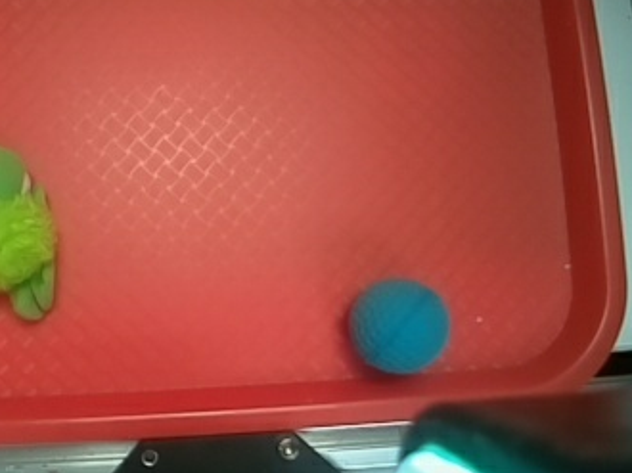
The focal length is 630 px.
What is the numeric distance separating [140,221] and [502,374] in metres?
0.179

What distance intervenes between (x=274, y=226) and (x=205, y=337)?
60 mm

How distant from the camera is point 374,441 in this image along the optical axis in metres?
0.295

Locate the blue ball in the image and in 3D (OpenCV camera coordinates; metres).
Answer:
(401, 326), at (0.036, 0.038, 0.280)

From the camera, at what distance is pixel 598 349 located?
1.009ft

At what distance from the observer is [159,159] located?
286 mm

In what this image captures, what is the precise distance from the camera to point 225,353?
0.282 m

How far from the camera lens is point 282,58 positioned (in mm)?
305

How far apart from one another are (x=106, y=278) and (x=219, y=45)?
122mm

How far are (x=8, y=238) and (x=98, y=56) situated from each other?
9.8 centimetres

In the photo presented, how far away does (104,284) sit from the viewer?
273mm

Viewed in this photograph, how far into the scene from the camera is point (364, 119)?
12.22 inches

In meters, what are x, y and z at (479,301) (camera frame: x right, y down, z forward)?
(0.076, 0.030, 0.312)

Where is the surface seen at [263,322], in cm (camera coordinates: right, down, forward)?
(-2.3, 3.9, 28.8)

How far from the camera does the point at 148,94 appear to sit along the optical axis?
0.288 m
